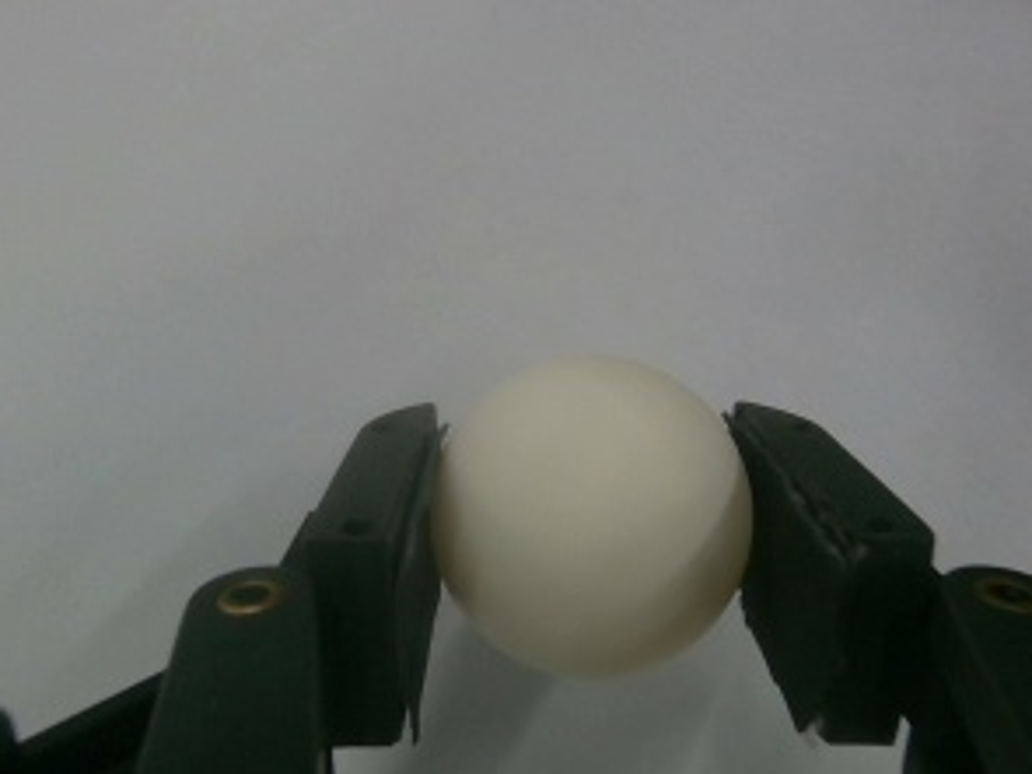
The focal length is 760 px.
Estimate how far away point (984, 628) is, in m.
0.060
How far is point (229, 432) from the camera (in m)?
0.143
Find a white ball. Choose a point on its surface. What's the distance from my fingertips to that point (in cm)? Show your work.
Where the fingertips would meet: at (575, 471), depth ≈ 11.4 cm
White ball: at (589, 499), depth ≈ 6.9 cm
Forward = object depth − fingertip depth = 6.9 − 11.4 = -4.5 cm
Right of the fingertips ≈ -0.2 cm
Down from the fingertips ≈ 0.0 cm
Total distance = √(forward² + right² + down²) = √((-4.5)² + (-0.2)² + 0.0²) = 4.5 cm
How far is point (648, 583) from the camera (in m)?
0.075
